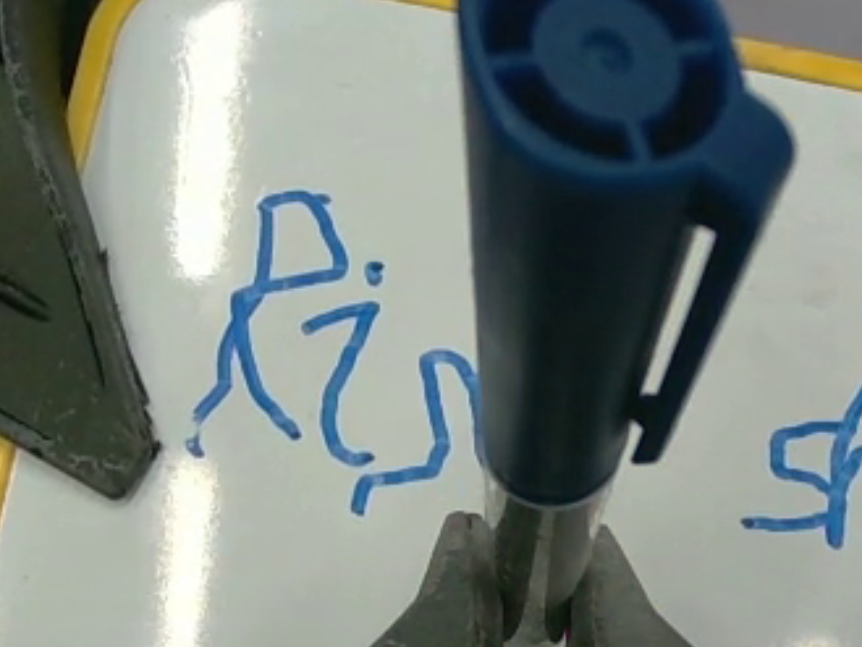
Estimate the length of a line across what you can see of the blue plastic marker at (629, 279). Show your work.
Real span ≈ 1.5 cm
Edge pixels: (476, 288), (740, 273)
Span in pixels = √((740 - 476)² + (288 - 273)²) = 264 px
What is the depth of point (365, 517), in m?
0.196
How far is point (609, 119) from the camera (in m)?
0.047
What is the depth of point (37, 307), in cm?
18.8
